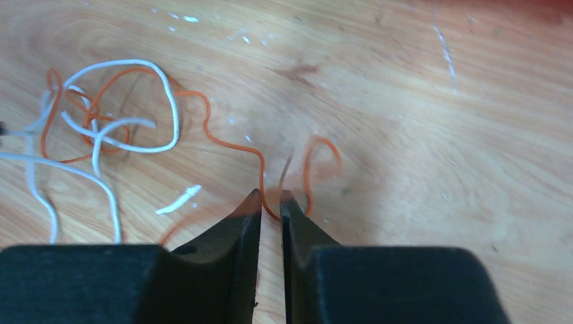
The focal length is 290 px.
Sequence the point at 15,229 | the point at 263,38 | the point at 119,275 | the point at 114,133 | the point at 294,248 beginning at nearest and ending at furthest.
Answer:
1. the point at 119,275
2. the point at 294,248
3. the point at 263,38
4. the point at 114,133
5. the point at 15,229

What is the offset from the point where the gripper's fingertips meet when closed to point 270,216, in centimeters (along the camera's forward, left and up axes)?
(0.7, 0.1, -1.0)

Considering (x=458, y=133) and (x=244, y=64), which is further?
(x=244, y=64)

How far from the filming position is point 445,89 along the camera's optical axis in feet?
0.44

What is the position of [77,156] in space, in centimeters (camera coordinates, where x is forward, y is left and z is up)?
(18.9, 13.6, 0.2)

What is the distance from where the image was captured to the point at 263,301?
156mm

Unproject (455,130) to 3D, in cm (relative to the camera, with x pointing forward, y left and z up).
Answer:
(13.4, -8.0, 1.4)

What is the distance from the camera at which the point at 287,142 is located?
6.05 inches

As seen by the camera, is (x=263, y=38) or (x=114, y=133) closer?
(x=263, y=38)

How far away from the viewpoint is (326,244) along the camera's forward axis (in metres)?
0.08

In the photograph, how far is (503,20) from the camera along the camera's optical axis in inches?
5.10

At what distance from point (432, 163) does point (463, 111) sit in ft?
0.09

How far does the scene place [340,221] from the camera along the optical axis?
0.15m

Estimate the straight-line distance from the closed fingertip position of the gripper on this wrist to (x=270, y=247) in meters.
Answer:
0.03

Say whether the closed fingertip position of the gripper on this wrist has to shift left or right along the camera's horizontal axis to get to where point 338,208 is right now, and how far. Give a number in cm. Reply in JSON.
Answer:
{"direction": "right", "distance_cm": 3.3}

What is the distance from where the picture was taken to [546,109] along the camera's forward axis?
125 mm

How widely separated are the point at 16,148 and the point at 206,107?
15.0 centimetres

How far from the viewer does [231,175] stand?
0.530 feet

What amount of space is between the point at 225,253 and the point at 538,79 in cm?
14.9

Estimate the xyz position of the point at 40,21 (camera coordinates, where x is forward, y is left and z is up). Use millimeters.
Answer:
(198, 168, 96)

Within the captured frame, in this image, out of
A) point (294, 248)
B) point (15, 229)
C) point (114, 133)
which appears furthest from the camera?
point (15, 229)

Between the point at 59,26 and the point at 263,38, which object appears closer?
the point at 263,38

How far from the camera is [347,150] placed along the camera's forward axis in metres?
0.15

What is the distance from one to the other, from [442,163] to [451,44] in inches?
2.20

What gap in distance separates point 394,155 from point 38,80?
23.6 centimetres

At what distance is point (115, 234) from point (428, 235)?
17.9 cm

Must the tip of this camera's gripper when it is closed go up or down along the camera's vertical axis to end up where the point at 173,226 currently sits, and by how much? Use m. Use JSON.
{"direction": "down", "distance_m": 0.019}
